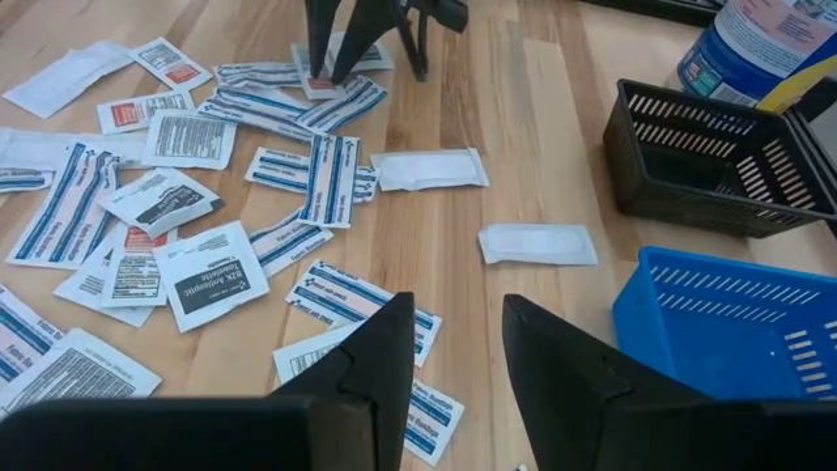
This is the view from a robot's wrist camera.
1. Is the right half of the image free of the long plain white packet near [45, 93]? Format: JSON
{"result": "yes"}
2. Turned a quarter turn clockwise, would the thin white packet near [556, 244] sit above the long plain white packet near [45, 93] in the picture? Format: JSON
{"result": "no"}
